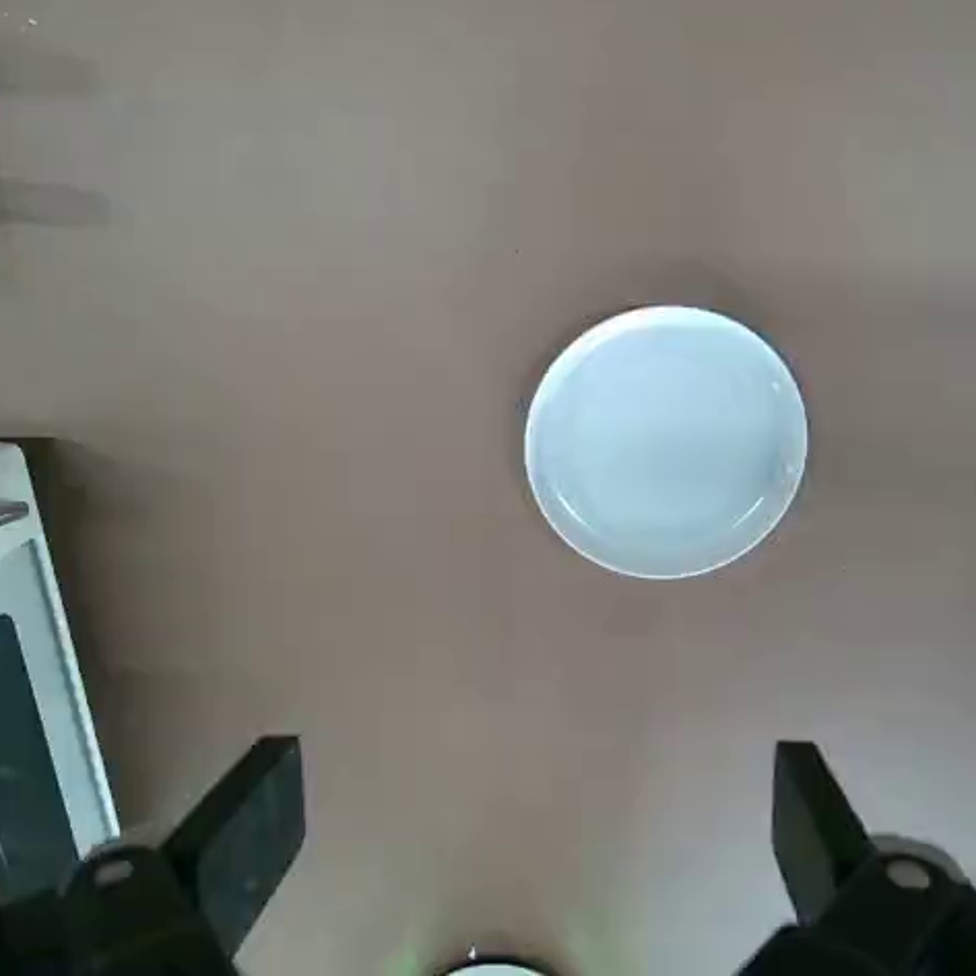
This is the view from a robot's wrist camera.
[INFO] offset from gripper axis to the plate at pixel <667, 419> (mm): right by 56 and up by 50
[INFO] forward gap from the jaw tips along the tool axis to the plate at pixel <667, 419> (mm): 392
